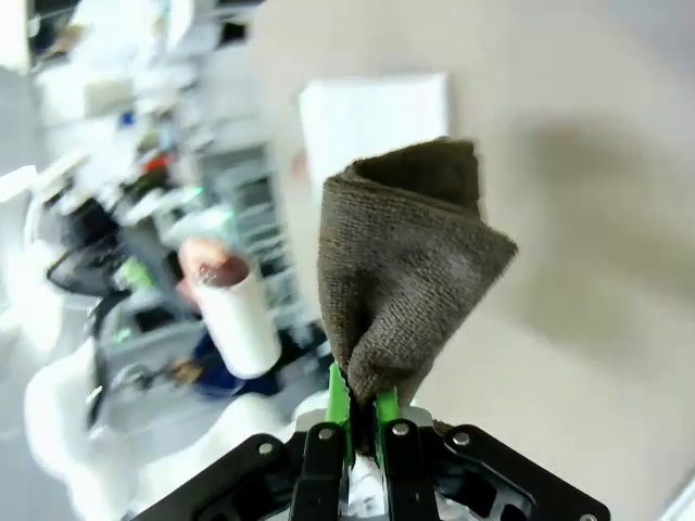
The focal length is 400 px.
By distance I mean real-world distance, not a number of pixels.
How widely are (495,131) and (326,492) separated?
0.306m

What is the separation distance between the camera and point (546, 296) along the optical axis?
31.0 centimetres

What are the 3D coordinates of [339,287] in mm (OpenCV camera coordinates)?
(0, 5, 129)

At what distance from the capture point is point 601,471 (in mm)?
282

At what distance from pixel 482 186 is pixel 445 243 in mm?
254

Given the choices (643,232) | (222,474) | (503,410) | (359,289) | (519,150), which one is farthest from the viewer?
(503,410)

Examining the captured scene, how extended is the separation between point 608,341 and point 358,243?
24.6 cm

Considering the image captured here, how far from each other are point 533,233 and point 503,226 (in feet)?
0.125

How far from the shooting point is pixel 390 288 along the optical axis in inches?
5.04

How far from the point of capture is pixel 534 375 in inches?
13.98

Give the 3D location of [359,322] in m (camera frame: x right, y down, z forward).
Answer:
(0.007, 0.017, 0.133)

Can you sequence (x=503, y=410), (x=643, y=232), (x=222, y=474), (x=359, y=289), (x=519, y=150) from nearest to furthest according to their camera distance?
(x=222, y=474) → (x=359, y=289) → (x=643, y=232) → (x=519, y=150) → (x=503, y=410)

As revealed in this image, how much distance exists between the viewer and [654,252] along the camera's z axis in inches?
7.66

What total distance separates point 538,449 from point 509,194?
28.5 cm

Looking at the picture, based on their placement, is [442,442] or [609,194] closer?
[442,442]

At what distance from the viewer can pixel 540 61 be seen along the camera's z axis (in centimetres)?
22.5

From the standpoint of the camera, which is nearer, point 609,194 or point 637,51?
point 637,51

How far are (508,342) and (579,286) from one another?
13.3 centimetres

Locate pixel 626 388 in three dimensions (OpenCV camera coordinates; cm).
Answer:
(22.3, 9.0, 24.2)

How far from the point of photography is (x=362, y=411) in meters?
0.124

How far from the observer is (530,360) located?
35.8cm

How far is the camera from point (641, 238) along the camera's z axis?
0.202 metres

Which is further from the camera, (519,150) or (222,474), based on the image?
(519,150)
